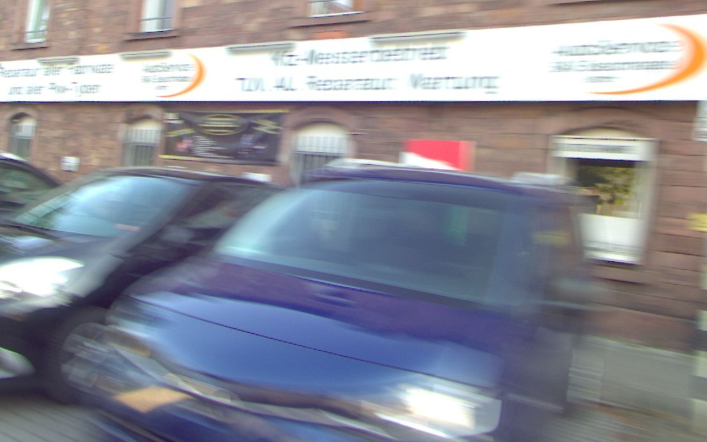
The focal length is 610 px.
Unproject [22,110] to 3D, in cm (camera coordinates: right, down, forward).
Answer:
(-832, -268, 1462)

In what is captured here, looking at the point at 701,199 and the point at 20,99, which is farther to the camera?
the point at 20,99

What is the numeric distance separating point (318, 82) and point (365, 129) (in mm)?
1166

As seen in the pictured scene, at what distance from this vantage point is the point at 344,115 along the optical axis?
10297 mm

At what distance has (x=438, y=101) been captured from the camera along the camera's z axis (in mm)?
9321

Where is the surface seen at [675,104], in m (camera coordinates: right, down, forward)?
(3.95, -1.40, 8.07)

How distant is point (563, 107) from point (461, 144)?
144 centimetres

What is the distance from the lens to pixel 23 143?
1505 centimetres

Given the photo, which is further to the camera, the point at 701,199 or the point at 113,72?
the point at 113,72

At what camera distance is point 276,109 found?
1094cm

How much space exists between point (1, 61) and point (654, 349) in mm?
15825

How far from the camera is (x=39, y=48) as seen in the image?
14.4 meters

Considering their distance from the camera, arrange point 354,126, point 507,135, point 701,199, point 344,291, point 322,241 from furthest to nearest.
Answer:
point 354,126
point 507,135
point 701,199
point 322,241
point 344,291

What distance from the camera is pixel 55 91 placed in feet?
45.0

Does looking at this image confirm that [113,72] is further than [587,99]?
Yes

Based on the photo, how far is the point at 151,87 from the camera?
482 inches

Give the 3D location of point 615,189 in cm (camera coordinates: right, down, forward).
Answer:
(971, -112, 2418)

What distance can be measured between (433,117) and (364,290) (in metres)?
7.20

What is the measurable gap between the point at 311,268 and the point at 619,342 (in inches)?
256

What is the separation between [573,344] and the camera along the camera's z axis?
12.2 ft

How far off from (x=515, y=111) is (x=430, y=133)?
1256mm

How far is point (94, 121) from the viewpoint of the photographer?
13.3 metres

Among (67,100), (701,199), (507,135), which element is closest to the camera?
(701,199)
